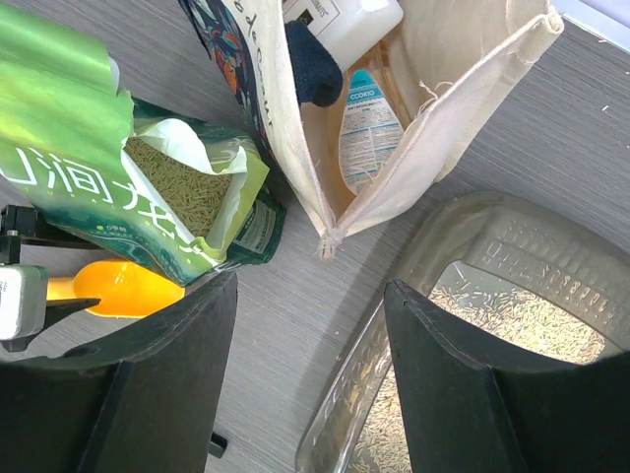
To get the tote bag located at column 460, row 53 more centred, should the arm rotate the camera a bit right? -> Yes
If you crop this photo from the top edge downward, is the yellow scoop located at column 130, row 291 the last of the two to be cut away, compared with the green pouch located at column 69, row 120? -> Yes
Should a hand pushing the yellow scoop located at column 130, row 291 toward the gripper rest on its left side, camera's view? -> Yes
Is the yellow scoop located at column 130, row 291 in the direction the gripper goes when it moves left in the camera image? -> Yes
